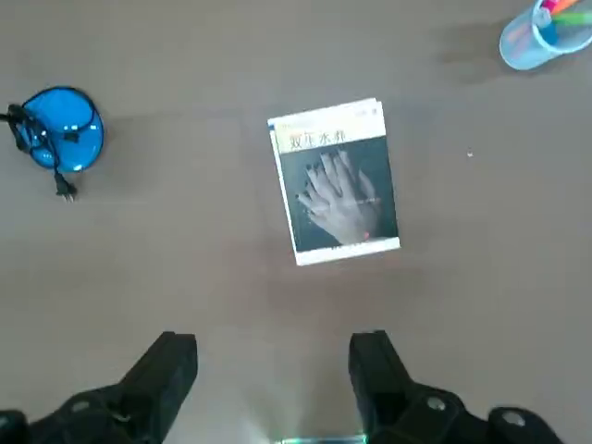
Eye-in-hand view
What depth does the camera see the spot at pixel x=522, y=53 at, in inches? ~20.8 inches
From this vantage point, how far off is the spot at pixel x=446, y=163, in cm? ~59.8 centimeters
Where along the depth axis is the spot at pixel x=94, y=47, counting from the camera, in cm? ~58.9 centimeters
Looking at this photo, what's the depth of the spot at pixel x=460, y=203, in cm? ~60.8 centimeters
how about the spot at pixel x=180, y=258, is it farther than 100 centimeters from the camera no
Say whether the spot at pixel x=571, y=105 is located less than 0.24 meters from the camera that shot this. no
